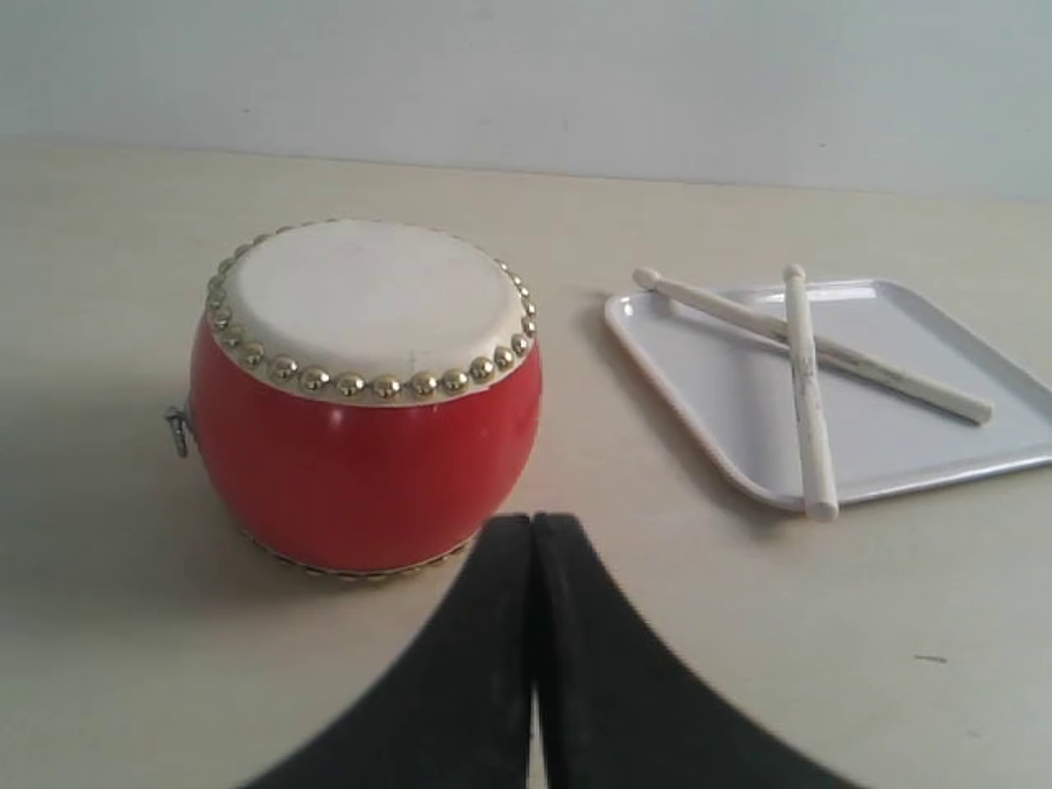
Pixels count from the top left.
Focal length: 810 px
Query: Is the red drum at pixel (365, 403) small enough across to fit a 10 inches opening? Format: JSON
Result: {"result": true}
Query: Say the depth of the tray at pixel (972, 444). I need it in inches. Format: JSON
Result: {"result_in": 18}
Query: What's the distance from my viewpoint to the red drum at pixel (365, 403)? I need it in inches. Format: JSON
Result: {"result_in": 11}
